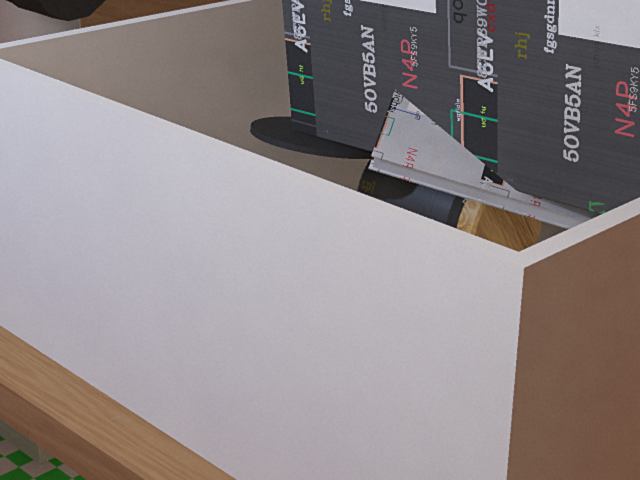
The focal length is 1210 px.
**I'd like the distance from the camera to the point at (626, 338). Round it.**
0.50 m

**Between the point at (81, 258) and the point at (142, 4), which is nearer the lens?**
the point at (81, 258)

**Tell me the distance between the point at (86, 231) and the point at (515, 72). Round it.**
0.24 m

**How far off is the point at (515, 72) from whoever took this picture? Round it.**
0.65 m

